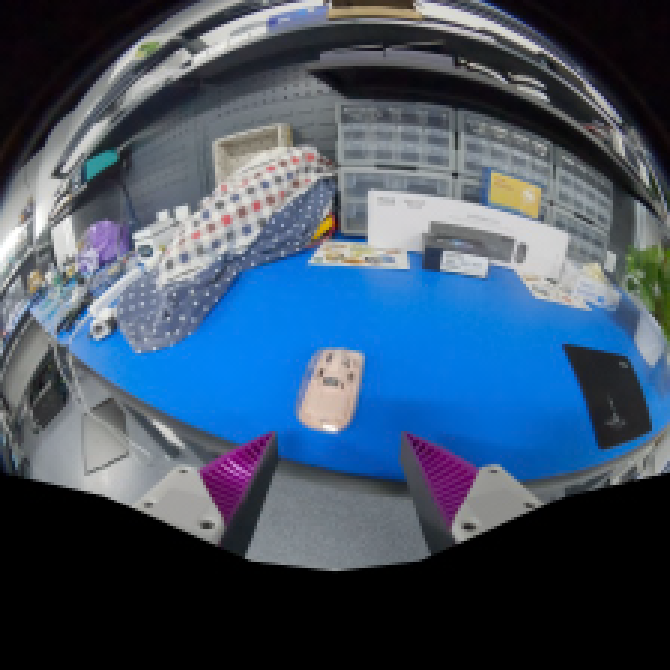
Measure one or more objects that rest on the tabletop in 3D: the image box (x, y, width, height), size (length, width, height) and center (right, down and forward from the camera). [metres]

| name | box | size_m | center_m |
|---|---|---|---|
| beige computer mouse | [296, 347, 69, 87] | [0.096, 0.062, 0.019] | [-0.005, 0.056, 0.269] |

